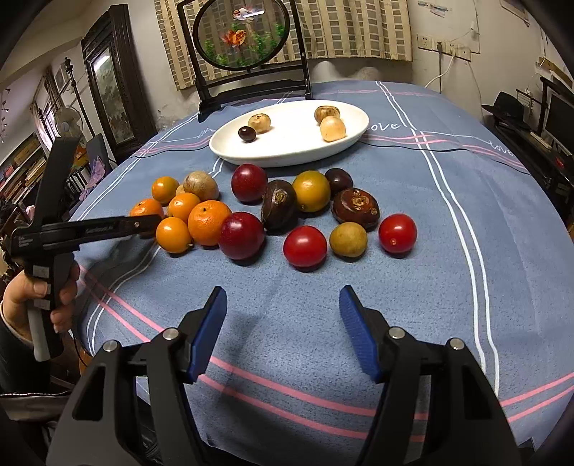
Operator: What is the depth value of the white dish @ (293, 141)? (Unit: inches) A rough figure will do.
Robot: 13 inches
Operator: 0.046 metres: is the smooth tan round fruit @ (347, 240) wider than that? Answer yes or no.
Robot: no
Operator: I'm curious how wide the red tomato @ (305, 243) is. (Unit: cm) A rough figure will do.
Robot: 3 centimetres
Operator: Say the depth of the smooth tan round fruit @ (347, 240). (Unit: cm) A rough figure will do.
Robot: 15 centimetres
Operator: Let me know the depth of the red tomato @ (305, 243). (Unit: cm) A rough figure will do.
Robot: 15 centimetres
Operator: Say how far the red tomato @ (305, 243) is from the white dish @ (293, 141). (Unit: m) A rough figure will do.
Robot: 0.22 metres
